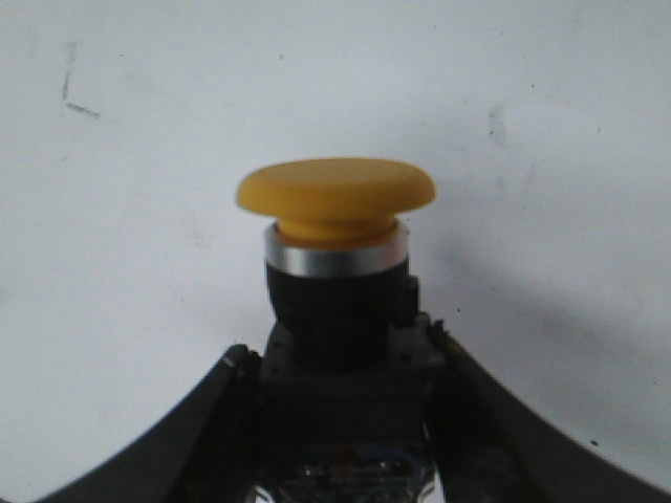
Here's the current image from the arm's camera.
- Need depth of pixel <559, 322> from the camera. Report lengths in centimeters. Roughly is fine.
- Somewhere near 21cm.
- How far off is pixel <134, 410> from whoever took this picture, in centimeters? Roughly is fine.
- I'd estimate 25cm.
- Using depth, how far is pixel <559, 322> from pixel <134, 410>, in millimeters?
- roughly 197mm
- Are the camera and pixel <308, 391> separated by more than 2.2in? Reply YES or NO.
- YES
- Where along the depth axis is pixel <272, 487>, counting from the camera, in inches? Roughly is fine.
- That's 4in.
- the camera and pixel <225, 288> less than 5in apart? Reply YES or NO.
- NO
